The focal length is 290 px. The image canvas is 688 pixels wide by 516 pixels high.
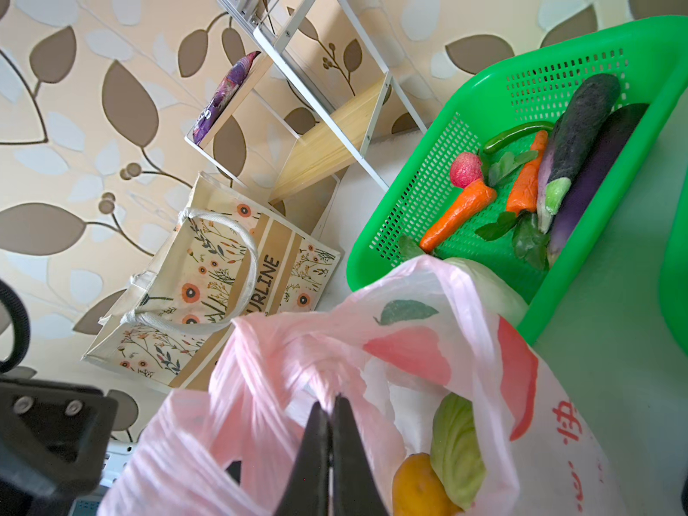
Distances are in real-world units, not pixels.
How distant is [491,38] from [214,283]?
58.1cm

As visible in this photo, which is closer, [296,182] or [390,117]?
[296,182]

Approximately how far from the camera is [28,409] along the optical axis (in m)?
0.139

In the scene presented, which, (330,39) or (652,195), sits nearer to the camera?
(652,195)

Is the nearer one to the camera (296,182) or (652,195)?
(652,195)

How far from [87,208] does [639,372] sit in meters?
0.846

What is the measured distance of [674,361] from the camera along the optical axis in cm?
24.2

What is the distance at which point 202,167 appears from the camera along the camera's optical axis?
0.673 m

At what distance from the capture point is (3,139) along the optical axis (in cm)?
48.2

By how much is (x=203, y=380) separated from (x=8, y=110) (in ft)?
1.865

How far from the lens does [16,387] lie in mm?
141

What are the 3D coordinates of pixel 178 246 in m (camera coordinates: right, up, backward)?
(-0.251, 0.017, -0.425)

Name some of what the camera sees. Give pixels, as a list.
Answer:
- yellowish potato [416,487]
- green cabbage [457,450]

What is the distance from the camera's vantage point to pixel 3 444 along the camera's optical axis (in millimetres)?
112

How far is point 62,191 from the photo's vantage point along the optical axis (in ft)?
1.759

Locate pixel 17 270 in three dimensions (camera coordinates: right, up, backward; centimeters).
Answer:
(-61.7, -2.1, -51.7)

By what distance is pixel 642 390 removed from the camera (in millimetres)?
246

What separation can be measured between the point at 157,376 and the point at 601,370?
563mm
